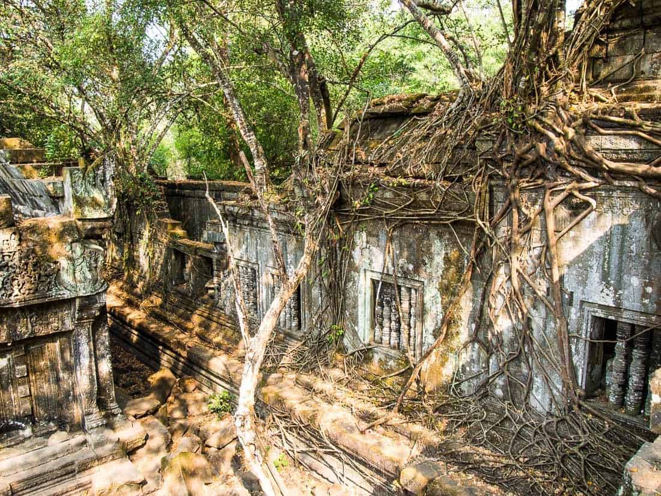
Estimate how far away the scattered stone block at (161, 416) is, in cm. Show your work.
Endpoints: (166, 403), (166, 427)
Real span ≈ 33.8 cm
Span in the image = 427 − 403 = 24 px
Focal length ≈ 500 px
Distance = focal length × real span / span in the image = 500 × 33.8 / 24 = 704.2 cm
